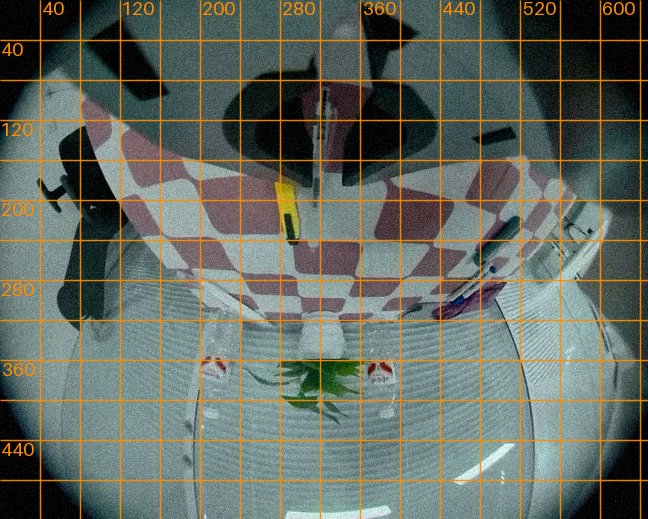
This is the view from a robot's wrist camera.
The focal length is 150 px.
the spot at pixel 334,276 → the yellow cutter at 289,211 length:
4.9 inches
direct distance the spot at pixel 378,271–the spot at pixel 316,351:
7.0 inches
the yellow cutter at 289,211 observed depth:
5.1 inches
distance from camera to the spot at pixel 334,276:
8.8 inches
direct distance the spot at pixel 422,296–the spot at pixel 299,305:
10.3 inches
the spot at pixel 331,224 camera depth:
6.0 inches
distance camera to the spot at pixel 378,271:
8.5 inches
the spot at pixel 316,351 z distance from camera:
9.9 inches
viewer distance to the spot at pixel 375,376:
10.6 inches
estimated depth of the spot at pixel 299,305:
11.8 inches
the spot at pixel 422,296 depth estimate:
11.6 inches
